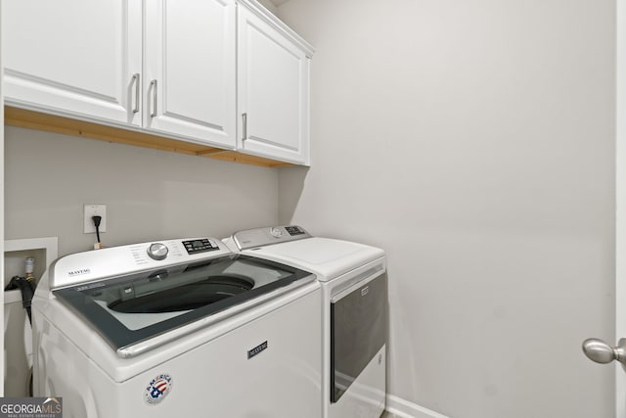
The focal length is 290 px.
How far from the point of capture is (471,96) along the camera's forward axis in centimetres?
147

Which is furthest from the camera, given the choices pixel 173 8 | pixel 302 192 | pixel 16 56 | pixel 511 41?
pixel 302 192

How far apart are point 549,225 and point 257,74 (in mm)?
1599

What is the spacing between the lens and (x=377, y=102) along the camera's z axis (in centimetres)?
174

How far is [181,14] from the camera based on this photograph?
1189 millimetres

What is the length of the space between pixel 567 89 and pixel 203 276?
175 cm

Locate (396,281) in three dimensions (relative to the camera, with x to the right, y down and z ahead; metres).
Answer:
(0.50, 0.43, 1.72)

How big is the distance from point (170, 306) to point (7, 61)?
2.73 ft

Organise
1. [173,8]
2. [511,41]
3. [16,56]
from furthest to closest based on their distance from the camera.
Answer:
[511,41], [173,8], [16,56]

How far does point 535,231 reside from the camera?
1.35 metres

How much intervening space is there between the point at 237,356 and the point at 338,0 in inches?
81.5

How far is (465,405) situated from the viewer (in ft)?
5.02

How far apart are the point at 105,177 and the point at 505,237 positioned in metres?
1.87

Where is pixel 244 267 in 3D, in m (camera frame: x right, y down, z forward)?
(-0.31, 0.26, 1.29)

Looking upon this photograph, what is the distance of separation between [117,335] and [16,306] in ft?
2.46

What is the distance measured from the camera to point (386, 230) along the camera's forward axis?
5.69 feet

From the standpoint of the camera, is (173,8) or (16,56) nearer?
(16,56)

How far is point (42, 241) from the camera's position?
1.09 metres

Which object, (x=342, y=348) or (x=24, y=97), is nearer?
(x=24, y=97)

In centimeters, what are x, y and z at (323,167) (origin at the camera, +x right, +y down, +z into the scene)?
(7, -28, 195)

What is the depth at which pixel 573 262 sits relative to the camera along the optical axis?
1277 mm

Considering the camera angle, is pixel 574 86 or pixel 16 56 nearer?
pixel 16 56

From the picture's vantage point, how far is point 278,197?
86.1 inches
